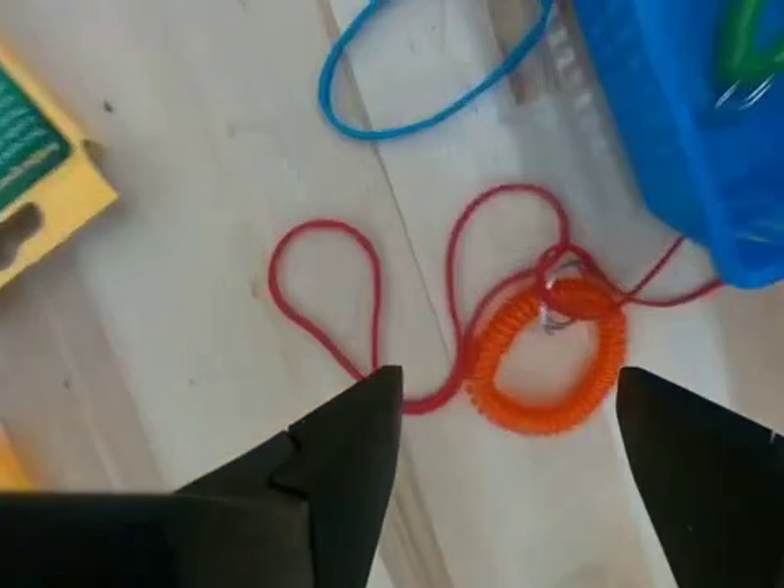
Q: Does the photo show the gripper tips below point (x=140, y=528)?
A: no
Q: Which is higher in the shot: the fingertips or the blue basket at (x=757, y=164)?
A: the blue basket at (x=757, y=164)
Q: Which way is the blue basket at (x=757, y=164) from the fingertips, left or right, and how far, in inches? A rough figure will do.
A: 3 to the right
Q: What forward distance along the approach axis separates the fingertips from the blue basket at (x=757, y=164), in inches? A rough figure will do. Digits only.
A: 3
